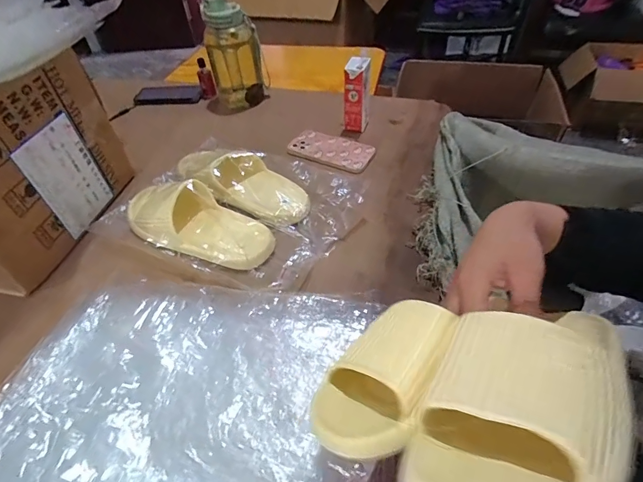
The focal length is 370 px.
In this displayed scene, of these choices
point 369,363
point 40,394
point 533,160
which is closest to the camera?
point 369,363

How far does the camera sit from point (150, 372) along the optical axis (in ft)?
1.35

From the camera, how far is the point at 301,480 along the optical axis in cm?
34.0

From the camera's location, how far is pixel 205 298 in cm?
46.4

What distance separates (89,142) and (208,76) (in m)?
0.34

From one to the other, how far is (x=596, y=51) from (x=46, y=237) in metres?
1.98

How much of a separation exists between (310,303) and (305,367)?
77 mm

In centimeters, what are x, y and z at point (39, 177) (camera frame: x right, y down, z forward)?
(-37.9, -8.6, 49.9)

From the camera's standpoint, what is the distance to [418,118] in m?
0.76

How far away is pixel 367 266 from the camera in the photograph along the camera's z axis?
52.6 centimetres

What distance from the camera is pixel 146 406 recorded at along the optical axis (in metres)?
0.39

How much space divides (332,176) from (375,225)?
10.5 centimetres

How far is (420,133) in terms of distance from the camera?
29.64 inches

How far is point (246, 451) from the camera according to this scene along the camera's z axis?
361 mm

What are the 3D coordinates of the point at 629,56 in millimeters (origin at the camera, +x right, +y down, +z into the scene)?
(1252, -753, 1513)

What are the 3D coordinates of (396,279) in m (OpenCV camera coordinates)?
(0.105, 0.053, 0.516)

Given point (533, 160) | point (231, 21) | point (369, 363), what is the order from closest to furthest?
point (369, 363), point (533, 160), point (231, 21)

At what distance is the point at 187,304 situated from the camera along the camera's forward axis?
458 mm

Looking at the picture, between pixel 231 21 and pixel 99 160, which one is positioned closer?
pixel 99 160

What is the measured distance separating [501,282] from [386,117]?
56.4 centimetres

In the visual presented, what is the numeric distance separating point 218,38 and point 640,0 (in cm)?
209.6

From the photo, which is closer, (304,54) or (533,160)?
(533,160)

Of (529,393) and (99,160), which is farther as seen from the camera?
(99,160)
